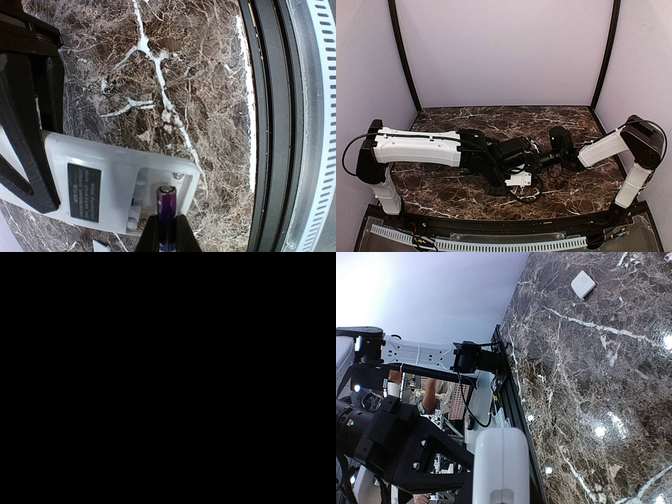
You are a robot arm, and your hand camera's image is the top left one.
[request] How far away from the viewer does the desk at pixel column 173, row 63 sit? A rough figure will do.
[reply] 7 inches.
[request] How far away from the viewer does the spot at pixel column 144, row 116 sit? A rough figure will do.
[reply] 8 inches.
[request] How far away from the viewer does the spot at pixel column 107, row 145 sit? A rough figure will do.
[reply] 3 inches.
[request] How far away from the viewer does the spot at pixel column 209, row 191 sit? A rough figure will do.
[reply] 8 inches.
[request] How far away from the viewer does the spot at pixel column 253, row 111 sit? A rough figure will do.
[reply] 7 inches.
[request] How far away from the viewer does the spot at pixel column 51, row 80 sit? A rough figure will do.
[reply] 3 inches.
